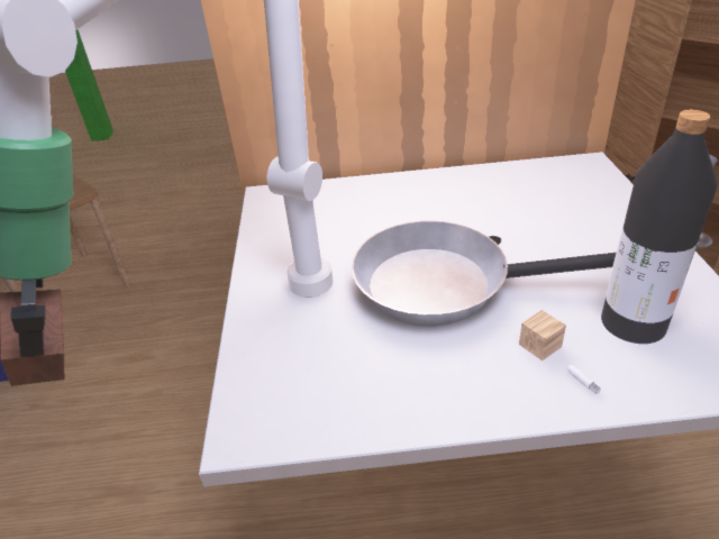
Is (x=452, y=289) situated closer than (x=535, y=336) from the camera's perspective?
No

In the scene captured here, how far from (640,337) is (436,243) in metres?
0.35

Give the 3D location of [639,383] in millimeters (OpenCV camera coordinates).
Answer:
(359, 146, 734)

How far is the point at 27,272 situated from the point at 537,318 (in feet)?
1.99

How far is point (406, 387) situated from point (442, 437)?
0.289ft

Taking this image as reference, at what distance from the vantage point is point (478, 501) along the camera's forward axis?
1.57 metres

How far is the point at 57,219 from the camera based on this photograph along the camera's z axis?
1.460ft

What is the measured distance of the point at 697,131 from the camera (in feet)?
2.07

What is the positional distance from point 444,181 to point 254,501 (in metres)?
1.04

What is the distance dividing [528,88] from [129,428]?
154.8 centimetres

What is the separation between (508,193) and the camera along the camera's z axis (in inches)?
44.41

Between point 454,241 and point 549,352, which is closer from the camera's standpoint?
point 549,352

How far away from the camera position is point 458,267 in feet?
3.10

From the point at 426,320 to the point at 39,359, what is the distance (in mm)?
504

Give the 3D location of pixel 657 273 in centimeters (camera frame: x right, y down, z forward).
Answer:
(37.2, 0.5, 71.5)

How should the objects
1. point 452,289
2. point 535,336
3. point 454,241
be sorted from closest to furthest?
1. point 535,336
2. point 452,289
3. point 454,241

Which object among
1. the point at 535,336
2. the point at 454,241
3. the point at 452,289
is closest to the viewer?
the point at 535,336

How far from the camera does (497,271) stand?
894mm

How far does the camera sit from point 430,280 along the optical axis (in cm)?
92.5

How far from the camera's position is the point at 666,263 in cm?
70.4

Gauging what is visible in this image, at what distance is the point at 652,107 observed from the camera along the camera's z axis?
157.9 centimetres

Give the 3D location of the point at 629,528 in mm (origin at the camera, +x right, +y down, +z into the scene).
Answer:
(696, 666, 1477)
